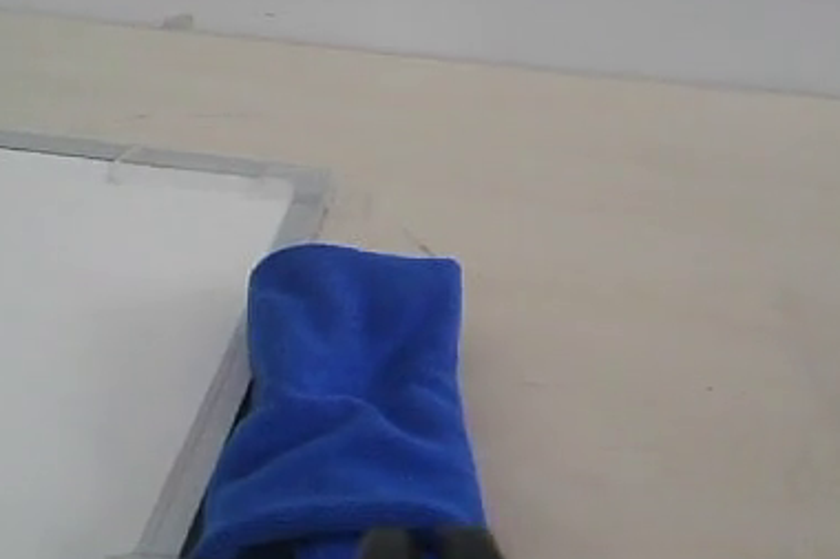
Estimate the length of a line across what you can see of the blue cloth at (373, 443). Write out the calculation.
True span ~ 7.7 cm
Opposite edges: (237, 427), (472, 455)
Apparent span = sqrt((472 - 237)**2 + (455 - 427)**2) = 237 px
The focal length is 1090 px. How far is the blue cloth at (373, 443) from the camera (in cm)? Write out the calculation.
Depth = focal length * true span / apparent span = 1090 * 7.7 / 237 = 35.4 cm
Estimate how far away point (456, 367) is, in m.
0.396
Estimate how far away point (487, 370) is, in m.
0.430
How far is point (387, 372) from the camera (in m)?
0.384
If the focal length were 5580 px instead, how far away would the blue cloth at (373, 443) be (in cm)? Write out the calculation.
Depth = focal length * true span / apparent span = 5580 * 7.7 / 237 = 181.3 cm
